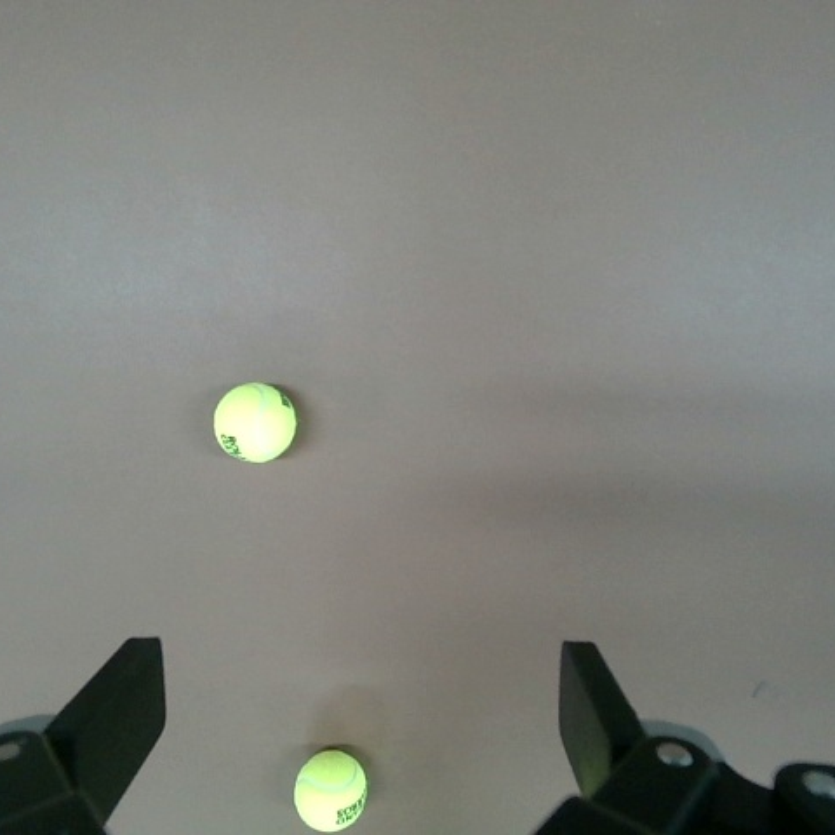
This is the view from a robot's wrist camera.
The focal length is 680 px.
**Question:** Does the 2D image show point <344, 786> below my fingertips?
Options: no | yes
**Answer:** yes

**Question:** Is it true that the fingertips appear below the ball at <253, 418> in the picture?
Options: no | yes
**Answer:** yes

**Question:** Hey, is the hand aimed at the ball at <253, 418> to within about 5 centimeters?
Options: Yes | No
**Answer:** No

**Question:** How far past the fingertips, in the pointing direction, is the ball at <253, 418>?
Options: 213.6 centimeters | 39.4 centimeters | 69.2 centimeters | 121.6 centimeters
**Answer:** 39.4 centimeters

